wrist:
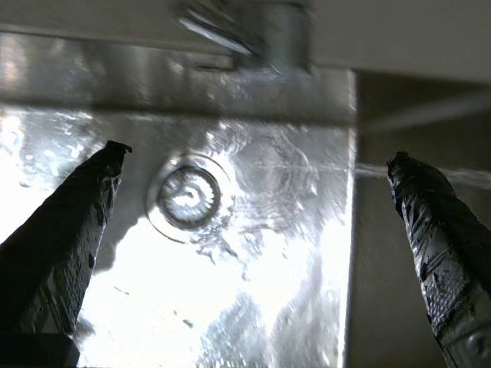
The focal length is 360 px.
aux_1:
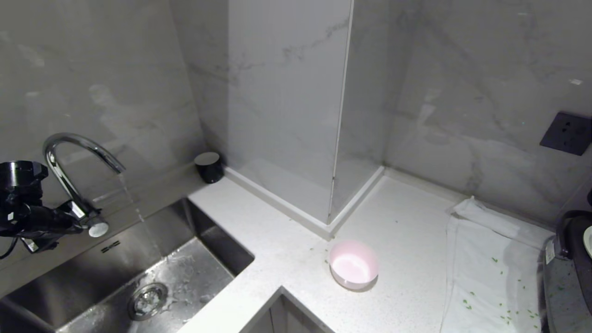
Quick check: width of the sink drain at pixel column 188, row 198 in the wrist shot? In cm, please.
11.1 cm
